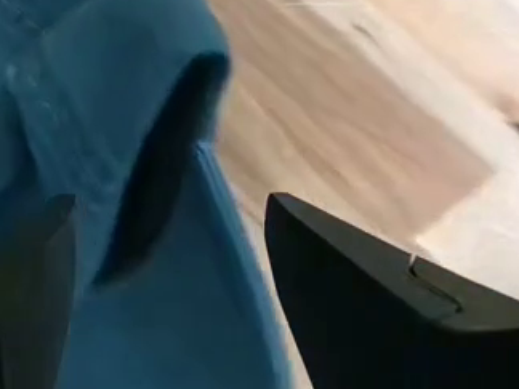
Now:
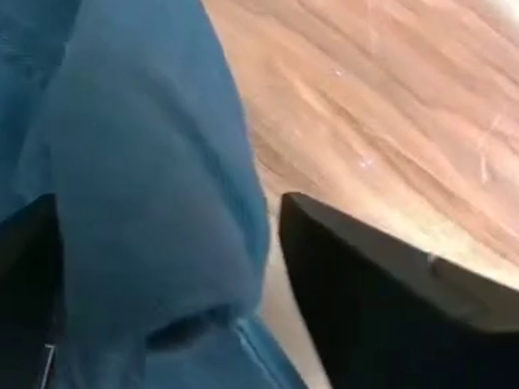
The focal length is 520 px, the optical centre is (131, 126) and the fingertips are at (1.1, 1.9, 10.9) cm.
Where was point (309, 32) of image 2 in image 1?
[255, 61]
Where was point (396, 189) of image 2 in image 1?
[305, 172]
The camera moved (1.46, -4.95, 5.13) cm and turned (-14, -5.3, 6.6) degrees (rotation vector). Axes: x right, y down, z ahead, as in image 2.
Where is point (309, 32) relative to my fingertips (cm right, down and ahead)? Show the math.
In image 1: (255, 61)
Lens distortion: small
With the camera's turn undone = (255, 61) rotated by (14, 5.3, -6.6) degrees = (301, -97)
Disparity in y = -97 − 32 = -129 px
Pixels from centre = -97 − 126 = -223 px
Depth = (focal length × move down − pixels from centre × move ahead) ÷ disparity = (520 × (-4.95) − (-223) × 5.13) ÷ (-129) = (-2574 − (-1143.99)) ÷ (-129) = -1430.01 ÷ (-129) = 11.1 cm
Right of the camera = (x − centre x) × depth ÷ focal length = (309 − 131) × 11.1 ÷ 520 = 3.8 cm
Down from the camera = (y − centre y) × depth ÷ focal length = (32 − 126) × 11.1 ÷ 520 = -2.0 cm
Offset = (right, down, depth) − fingertips = (3.8, -2.0, 11.1) − (1.1, 1.9, 10.9) = (2.7, -3.9, 0.2) cm
Between the fingers? no
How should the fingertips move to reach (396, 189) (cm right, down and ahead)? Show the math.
In image 1: (305, 172)
Lens distortion: small
With the camera's turn undone = (305, 172) rotated by (14, 5.3, -6.6) degrees = (360, 19)
Disparity in y = 19 − 189 = -170 px
Pixels from centre = 19 − 126 = -107 px
Depth = (focal length × move down − pixels from centre × move ahead) ÷ disparity = (520 × (-4.95) − (-107) × 5.13) ÷ (-170) = (-2574 − (-548.91)) ÷ (-170) = -2025.09 ÷ (-170) = 11.9 cm
Right of the camera = (x − centre x) × depth ÷ focal length = (396 − 131) × 11.9 ÷ 520 = 6.1 cm
Down from the camera = (y − centre y) × depth ÷ focal length = (189 − 126) × 11.9 ÷ 520 = 1.4 cm
Offset = (right, down, depth) − fingertips = (6.1, 1.4, 11.9) − (1.1, 1.9, 10.9) = (5.0, -0.5, 1.0) cm
Between the fingers? no
